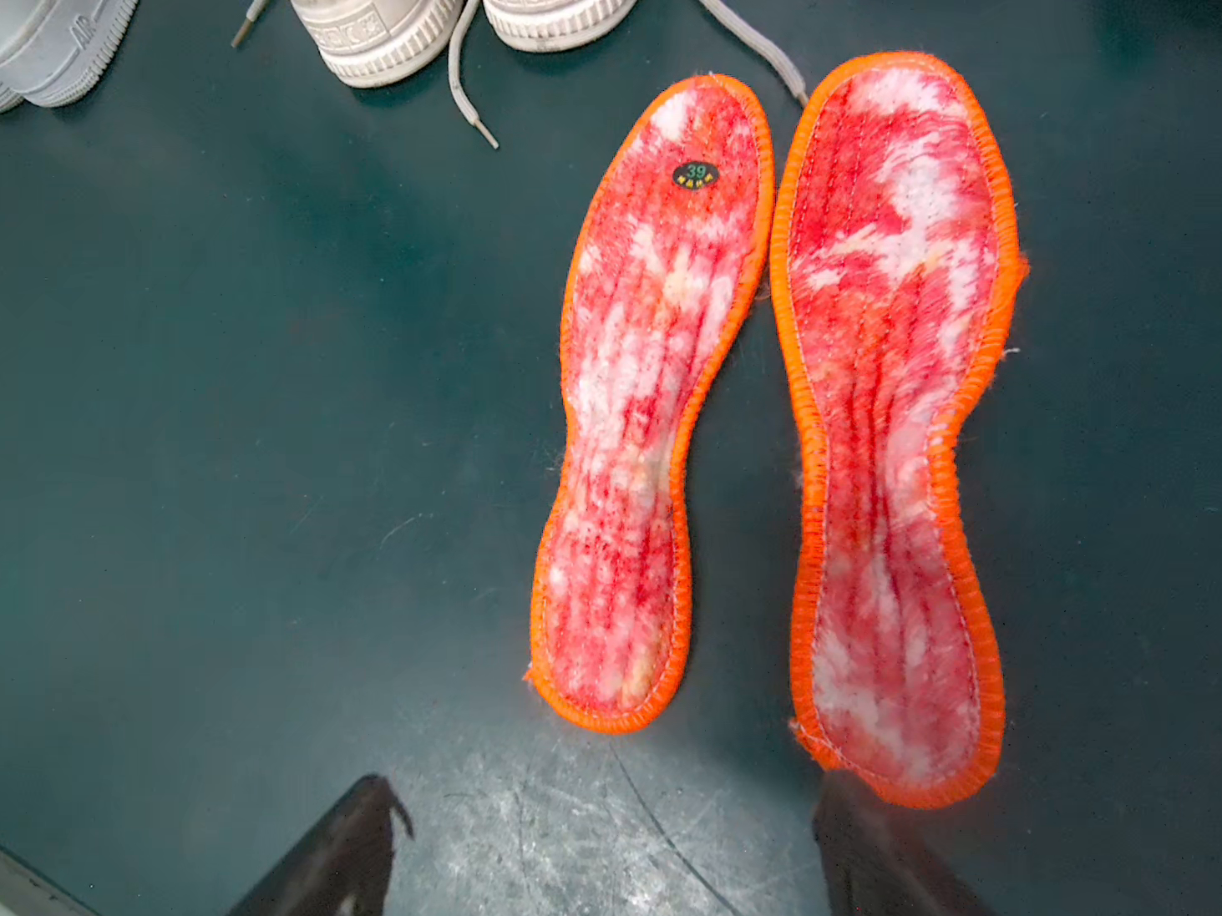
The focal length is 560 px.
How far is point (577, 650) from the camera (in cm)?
19.6
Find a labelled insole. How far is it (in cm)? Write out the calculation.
Pixel: (625, 417)
Endpoints: (576, 724), (707, 75)
Size in the image = √((707 - 576)² + (724 - 75)²) = 662 px
Physical size ≈ 24.7 cm
Depth = focal length · physical size / size in the image = 560 · 24.7 / 662 = 20.9 cm
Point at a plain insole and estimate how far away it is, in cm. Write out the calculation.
Pixel: (898, 432)
Endpoints: (899, 53), (899, 805)
Size in the image = 805 - 53 = 752 px
Physical size ≈ 24.4 cm
Depth = focal length · physical size / size in the image = 560 · 24.4 / 752 = 18.2 cm
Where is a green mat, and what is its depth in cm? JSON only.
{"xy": [168, 432], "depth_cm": 29.4}
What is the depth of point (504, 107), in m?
0.28
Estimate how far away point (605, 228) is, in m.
0.23
